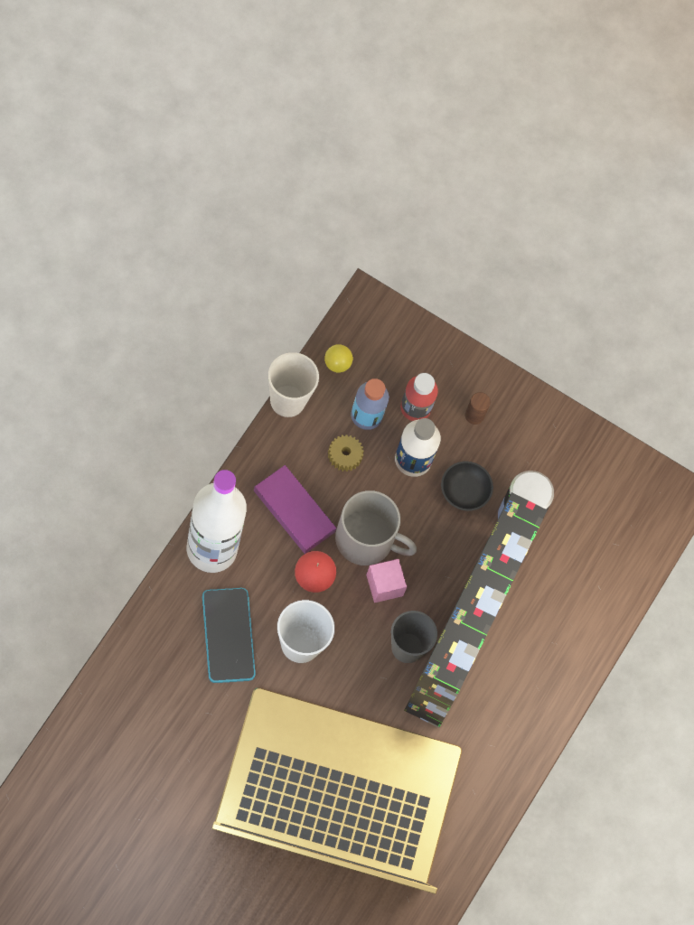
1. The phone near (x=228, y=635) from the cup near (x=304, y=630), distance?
0.4ft
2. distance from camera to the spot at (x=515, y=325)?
16.1ft
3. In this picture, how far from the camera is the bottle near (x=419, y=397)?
13.4ft
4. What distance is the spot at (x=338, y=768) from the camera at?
12.9ft
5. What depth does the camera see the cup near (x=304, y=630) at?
13.2ft
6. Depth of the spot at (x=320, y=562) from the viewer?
13.1ft
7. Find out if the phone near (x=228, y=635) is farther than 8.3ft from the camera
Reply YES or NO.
YES
